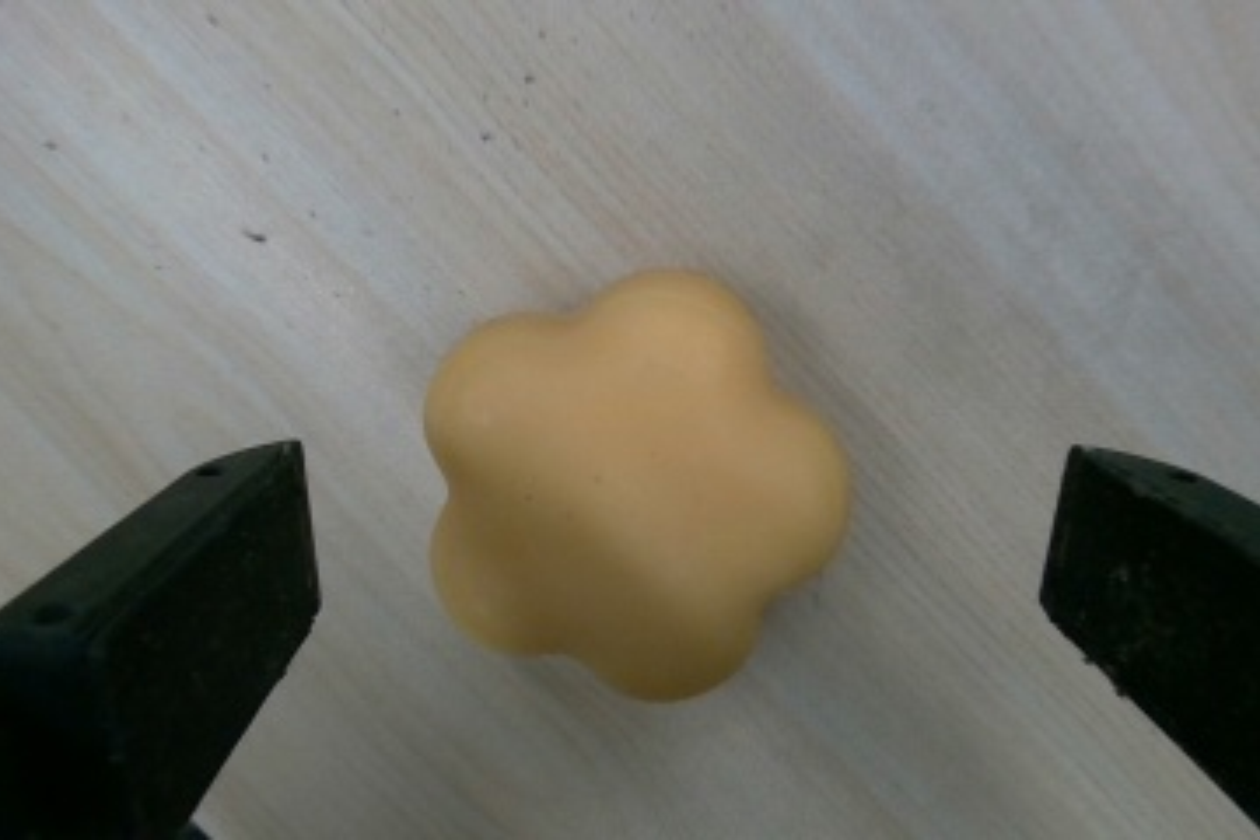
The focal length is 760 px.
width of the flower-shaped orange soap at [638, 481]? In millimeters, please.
57 millimeters.
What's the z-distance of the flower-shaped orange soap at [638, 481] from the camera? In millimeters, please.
102 millimeters.
